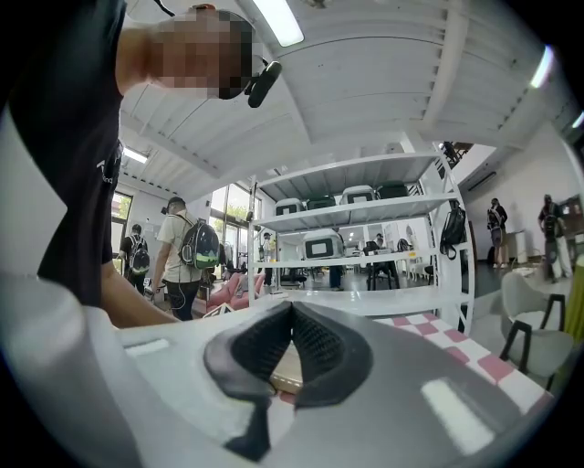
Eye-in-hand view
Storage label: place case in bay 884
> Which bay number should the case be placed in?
The case should be placed in bay 884.
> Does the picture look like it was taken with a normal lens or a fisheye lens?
A fisheye lens, with dark rounded corners
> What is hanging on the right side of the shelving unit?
A black bag
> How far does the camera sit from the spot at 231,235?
About 6.24 m
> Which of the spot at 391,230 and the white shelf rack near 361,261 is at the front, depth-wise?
The white shelf rack near 361,261
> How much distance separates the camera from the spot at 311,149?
About 2.14 m
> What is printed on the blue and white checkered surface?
The checks are pink and white, not blue, with no print visible
